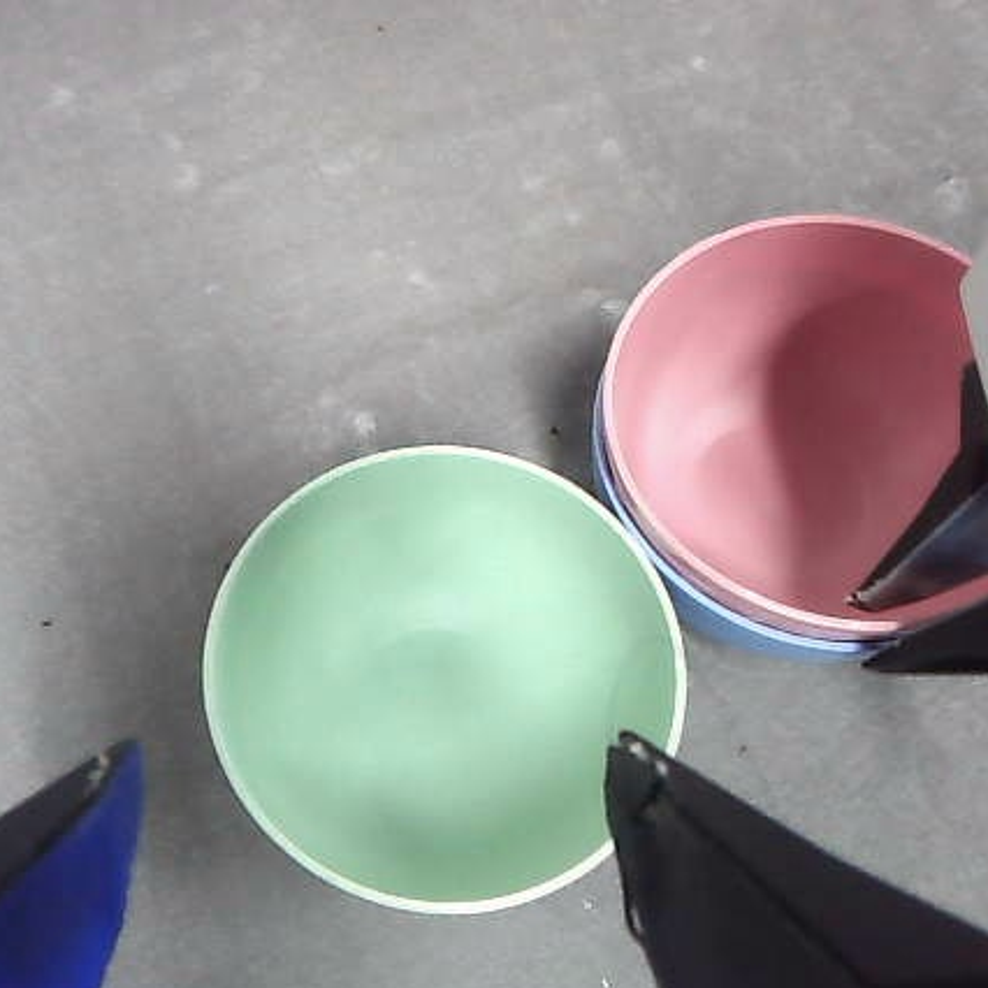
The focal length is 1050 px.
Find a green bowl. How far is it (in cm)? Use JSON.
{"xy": [446, 673], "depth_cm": 39.8}
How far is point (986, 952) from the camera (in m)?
0.08
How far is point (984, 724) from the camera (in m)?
0.39
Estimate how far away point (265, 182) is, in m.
0.50
